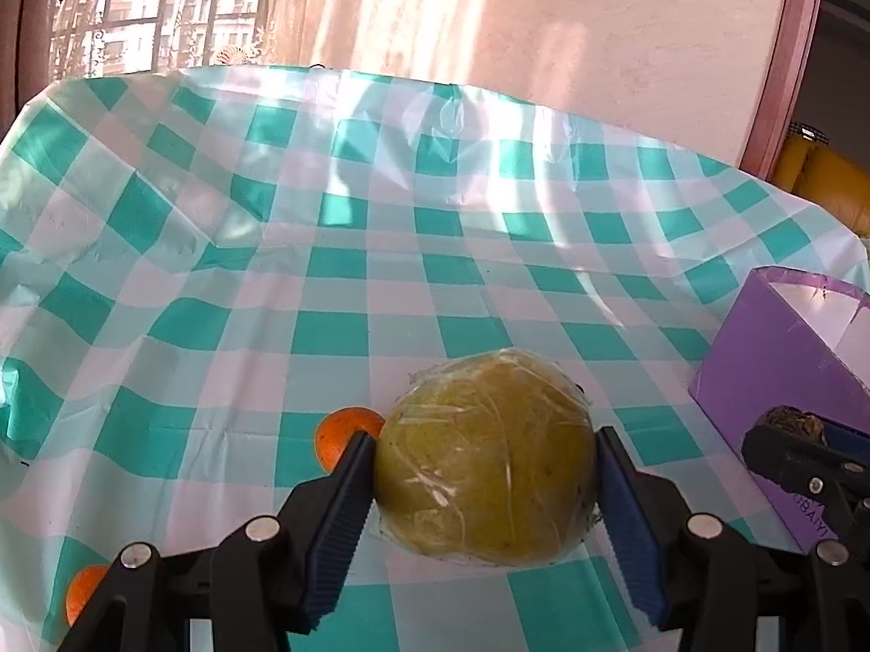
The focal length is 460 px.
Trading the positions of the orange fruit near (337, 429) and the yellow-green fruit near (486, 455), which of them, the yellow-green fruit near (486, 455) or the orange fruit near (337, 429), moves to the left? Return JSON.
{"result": "the yellow-green fruit"}
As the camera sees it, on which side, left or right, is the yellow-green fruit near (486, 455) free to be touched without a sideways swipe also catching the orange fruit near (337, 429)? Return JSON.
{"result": "right"}
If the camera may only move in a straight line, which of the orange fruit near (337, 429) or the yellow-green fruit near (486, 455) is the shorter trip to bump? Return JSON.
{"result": "the yellow-green fruit"}
